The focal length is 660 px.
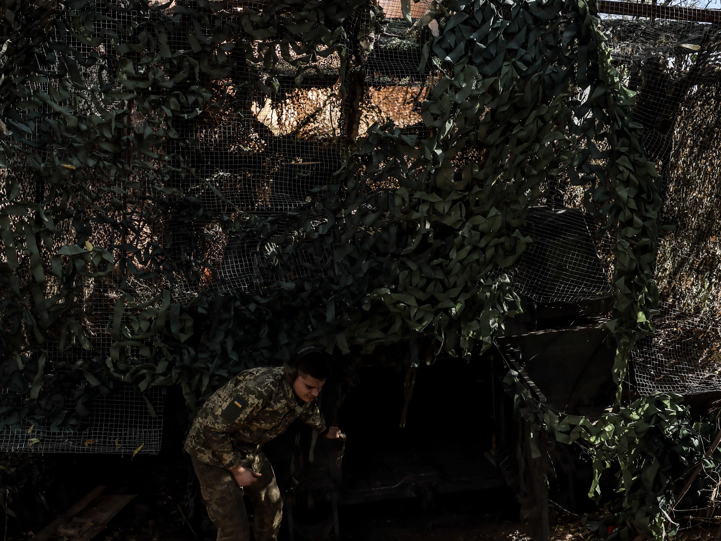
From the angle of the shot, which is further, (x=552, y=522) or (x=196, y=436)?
(x=552, y=522)

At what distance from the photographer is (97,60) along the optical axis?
179 inches

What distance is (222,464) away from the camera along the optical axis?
13.7 feet

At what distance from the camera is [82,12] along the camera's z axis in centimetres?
448

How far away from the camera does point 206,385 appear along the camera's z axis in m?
4.68

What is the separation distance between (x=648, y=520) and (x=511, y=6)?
362cm

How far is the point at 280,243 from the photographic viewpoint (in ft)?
15.8

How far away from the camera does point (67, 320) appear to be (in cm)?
456

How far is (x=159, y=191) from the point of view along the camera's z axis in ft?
15.2

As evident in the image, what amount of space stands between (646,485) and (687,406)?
772 mm

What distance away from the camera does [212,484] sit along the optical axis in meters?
4.22

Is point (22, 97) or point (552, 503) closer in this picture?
point (22, 97)

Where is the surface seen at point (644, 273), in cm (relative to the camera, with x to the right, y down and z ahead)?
(195, 3, 468)

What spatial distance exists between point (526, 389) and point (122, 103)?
348cm

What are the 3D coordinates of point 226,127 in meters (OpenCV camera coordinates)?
(-0.97, -1.02, 4.79)

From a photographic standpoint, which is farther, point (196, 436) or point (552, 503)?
point (552, 503)

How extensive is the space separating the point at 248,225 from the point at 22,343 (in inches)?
72.1

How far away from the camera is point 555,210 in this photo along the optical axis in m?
5.25

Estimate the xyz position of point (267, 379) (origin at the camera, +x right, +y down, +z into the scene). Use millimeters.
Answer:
(-591, 694, 4153)

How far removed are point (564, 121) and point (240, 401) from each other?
2.84 metres

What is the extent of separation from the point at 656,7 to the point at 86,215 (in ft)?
14.3
